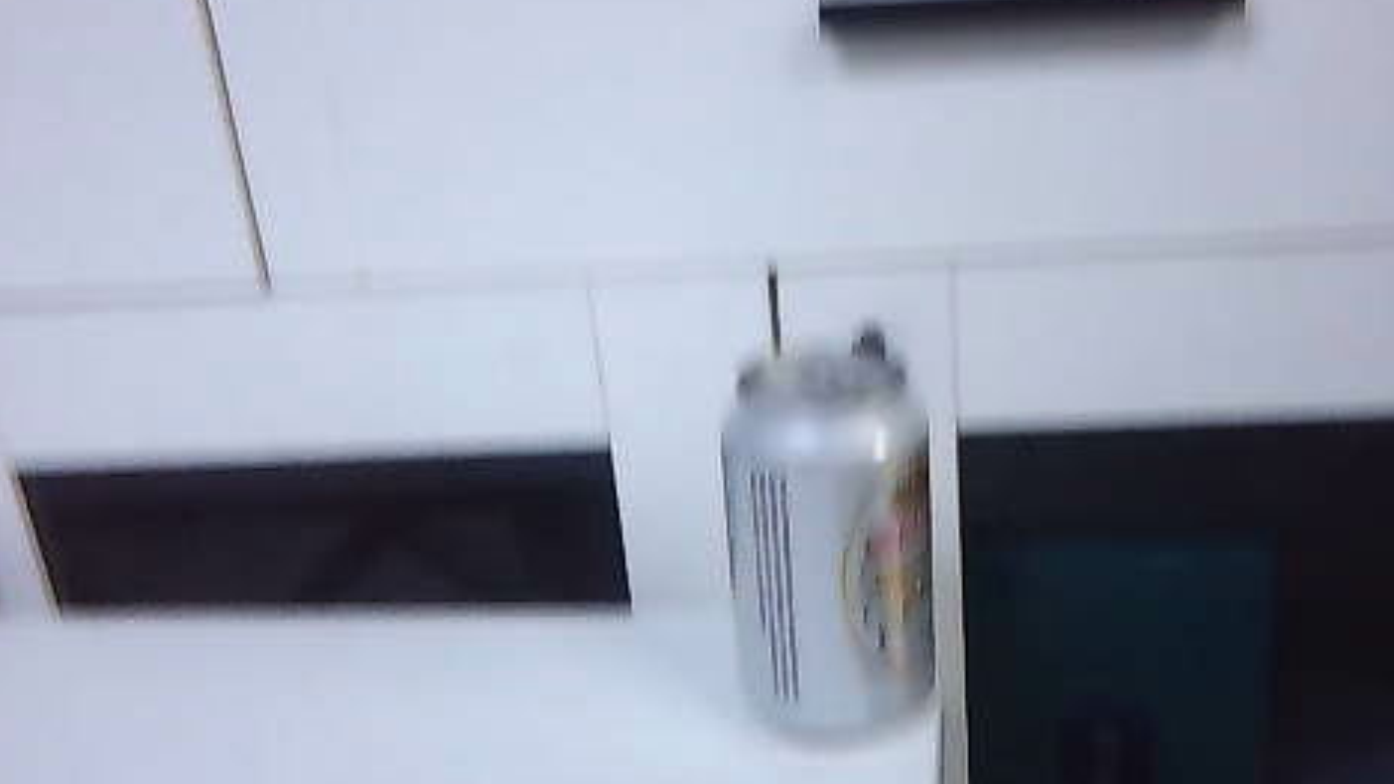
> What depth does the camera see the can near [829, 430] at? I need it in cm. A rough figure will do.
about 40 centimeters
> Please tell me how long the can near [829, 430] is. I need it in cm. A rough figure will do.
about 12 centimeters
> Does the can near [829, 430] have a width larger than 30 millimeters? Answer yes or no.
yes
